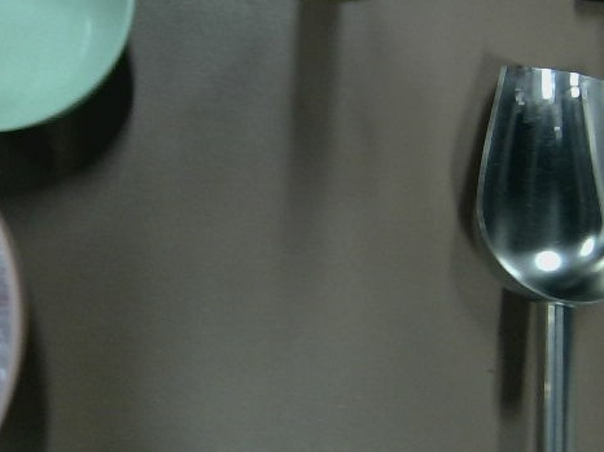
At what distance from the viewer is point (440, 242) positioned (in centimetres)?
36.1

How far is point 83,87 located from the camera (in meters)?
0.28

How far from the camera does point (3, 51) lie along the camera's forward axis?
0.32m

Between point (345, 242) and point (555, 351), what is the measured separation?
0.409ft

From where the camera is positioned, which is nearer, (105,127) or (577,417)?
(105,127)

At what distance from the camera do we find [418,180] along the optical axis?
1.182ft

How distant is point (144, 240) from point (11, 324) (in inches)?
4.33

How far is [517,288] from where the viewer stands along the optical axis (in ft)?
1.06

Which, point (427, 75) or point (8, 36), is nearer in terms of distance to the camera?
point (8, 36)

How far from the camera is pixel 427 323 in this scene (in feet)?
1.17

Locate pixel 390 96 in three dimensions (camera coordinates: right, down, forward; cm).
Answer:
(5.4, -7.8, 36.0)

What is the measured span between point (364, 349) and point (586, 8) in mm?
259

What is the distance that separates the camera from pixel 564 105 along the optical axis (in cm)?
35.7

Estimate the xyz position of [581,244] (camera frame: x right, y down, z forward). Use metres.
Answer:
(0.157, 0.010, 0.342)

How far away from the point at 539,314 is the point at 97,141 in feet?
0.85

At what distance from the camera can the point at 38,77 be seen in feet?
1.06

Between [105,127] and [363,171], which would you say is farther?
[363,171]

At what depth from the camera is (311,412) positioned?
1.131 ft

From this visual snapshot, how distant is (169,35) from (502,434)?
304mm

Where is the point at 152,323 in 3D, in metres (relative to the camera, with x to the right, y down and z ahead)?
(-0.083, 0.054, 0.333)

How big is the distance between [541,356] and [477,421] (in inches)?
2.48
